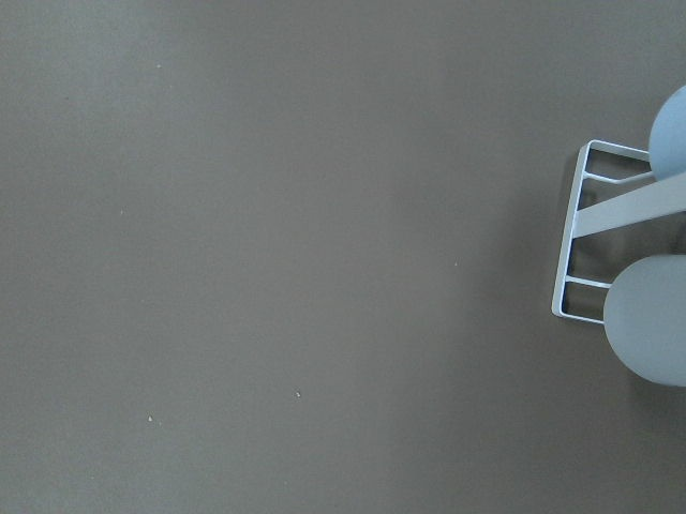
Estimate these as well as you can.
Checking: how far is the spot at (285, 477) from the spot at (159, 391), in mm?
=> Best guess: 111 mm.
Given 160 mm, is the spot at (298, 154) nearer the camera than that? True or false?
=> False
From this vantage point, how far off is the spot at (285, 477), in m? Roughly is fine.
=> The depth is 0.36 m.
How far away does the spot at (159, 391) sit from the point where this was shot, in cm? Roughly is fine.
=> Looks like 36 cm.
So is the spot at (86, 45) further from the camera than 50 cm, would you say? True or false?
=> False
